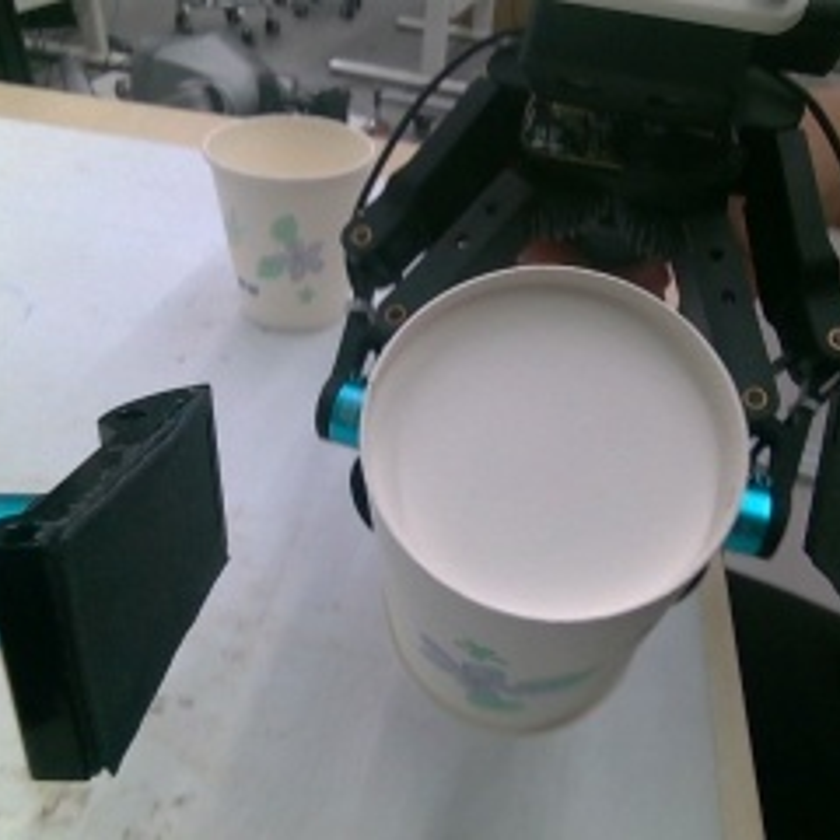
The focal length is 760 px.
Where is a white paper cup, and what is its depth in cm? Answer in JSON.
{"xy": [554, 428], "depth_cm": 10.9}
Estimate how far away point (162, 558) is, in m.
0.09
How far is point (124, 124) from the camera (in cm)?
55.9
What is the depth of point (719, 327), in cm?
16.2
